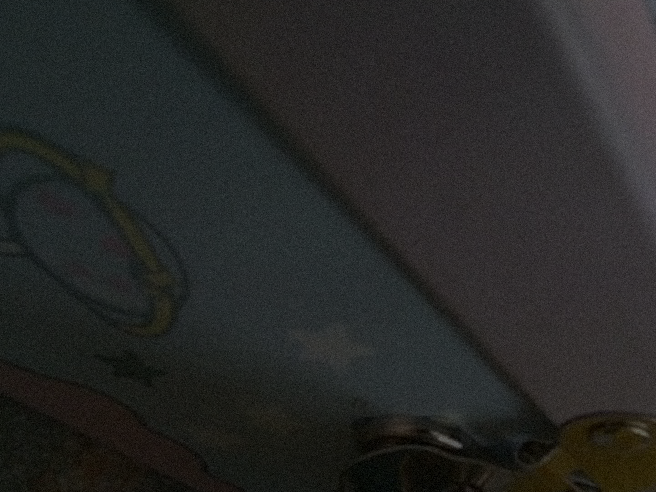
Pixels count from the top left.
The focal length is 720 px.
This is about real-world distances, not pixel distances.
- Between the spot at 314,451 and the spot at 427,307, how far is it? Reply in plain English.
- Measured in 3D, the distance from the spot at 427,307 to the spot at 314,451 is 3.2 cm.
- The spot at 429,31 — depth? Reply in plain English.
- In this image, the depth of the spot at 429,31 is roughly 3.5 cm.
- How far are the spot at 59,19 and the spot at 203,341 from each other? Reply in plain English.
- In the real scene, the spot at 59,19 and the spot at 203,341 are separated by 3.0 cm, point to point.
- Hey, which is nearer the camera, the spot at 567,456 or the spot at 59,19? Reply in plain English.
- Of the spot at 567,456 and the spot at 59,19, the camera is closer to the spot at 59,19.
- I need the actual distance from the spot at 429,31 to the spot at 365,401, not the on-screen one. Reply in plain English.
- The vector from the spot at 429,31 to the spot at 365,401 has a length of 3.8 cm.
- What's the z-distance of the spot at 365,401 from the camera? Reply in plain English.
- The spot at 365,401 has a depth from the camera of 6.5 cm.
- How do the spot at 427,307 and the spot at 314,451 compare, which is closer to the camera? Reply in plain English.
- Of the spot at 427,307 and the spot at 314,451, the one in front from the camera's view is the spot at 427,307.
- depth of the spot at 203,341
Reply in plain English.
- The distance between the lens and the spot at 203,341 is 6.2 cm.
